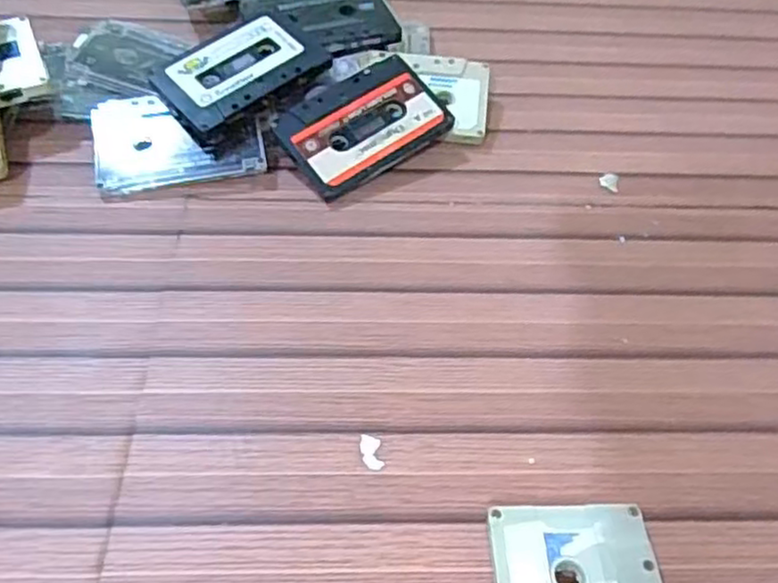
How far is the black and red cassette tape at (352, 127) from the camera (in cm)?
44.1
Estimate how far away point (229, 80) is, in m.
0.445
